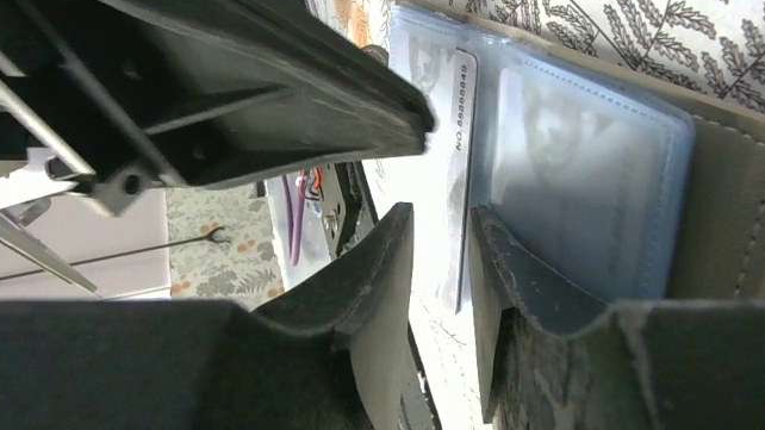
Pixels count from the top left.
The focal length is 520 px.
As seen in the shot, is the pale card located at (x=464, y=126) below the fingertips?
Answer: No.
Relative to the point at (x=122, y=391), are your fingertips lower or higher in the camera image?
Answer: The fingertips are higher in the camera image.
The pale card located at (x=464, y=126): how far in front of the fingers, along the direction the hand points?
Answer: Along the tool axis, the pale card located at (x=464, y=126) sits beyond the tool tip by 2.1 centimeters.
